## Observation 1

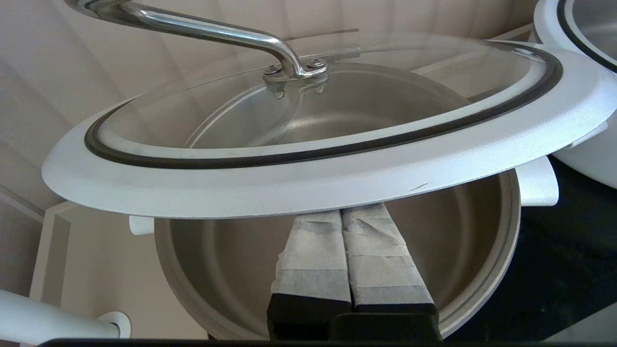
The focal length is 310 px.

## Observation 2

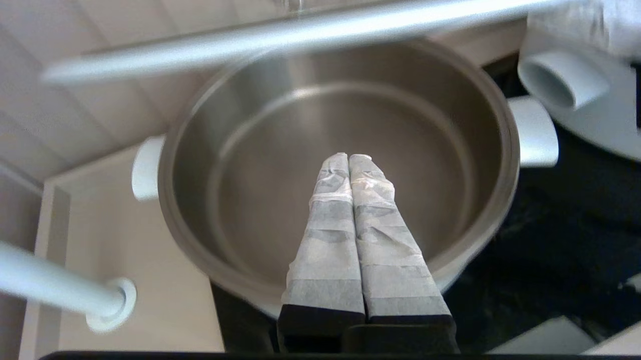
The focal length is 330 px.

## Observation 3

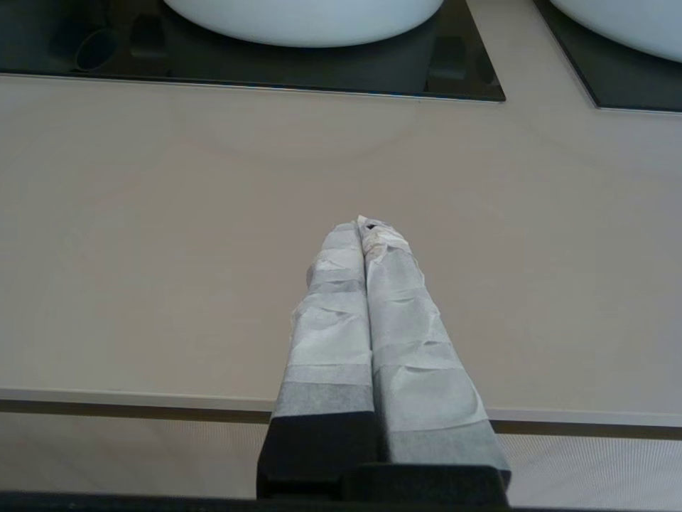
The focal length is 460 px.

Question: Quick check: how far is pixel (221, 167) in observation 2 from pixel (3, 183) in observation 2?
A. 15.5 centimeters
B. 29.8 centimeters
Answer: B.

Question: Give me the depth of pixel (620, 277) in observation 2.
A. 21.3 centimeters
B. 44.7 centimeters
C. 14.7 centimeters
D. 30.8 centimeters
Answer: D.

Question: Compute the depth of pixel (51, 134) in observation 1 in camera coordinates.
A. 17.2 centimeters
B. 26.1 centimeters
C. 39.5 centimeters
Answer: C.

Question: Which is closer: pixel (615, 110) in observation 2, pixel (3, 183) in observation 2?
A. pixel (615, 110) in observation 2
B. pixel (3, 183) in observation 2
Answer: A.

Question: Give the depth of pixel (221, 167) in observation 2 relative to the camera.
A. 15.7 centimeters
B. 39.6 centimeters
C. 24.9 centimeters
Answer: B.

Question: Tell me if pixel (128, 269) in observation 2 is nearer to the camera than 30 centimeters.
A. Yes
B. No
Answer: B.

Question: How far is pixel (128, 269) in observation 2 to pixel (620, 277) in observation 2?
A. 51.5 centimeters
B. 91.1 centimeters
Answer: A.

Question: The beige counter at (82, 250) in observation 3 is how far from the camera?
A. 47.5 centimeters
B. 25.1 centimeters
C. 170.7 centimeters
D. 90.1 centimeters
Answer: B.

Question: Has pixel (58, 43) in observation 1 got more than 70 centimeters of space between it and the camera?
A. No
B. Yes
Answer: A.

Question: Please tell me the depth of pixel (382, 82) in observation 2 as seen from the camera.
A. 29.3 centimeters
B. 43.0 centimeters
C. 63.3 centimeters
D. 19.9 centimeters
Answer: B.

